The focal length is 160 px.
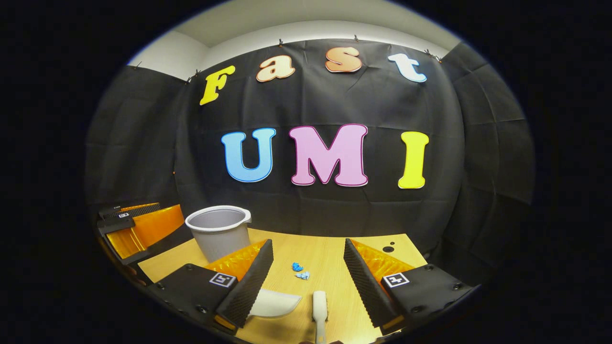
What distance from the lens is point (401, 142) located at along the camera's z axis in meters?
0.553

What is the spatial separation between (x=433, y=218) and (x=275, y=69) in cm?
124.3

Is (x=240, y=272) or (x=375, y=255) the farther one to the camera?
(x=375, y=255)

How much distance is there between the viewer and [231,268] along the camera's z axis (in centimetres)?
8.0

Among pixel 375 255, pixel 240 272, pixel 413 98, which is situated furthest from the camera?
pixel 413 98

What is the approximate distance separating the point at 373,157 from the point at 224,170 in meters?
0.721

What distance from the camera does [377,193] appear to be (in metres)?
0.606

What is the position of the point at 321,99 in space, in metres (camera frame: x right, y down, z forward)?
(0.062, -0.380, 0.593)

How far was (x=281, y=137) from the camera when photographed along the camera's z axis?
0.650 metres

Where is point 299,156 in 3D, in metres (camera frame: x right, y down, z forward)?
(-0.033, -0.092, 0.638)

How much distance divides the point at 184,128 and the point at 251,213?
74.0cm

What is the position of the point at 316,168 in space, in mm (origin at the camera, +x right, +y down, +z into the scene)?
(39, -35, 631)

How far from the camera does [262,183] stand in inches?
27.56

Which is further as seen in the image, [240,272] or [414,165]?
[414,165]

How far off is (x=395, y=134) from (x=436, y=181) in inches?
13.65

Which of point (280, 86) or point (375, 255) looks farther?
point (280, 86)

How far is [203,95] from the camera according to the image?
0.670 meters

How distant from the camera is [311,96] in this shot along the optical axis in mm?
598

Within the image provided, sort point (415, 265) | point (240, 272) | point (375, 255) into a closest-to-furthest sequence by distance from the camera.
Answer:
1. point (240, 272)
2. point (375, 255)
3. point (415, 265)

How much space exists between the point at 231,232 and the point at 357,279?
36.4 centimetres

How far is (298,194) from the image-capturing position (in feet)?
2.209

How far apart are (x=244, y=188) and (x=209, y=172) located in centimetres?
25.5

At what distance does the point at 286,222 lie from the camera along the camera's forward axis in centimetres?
71.6
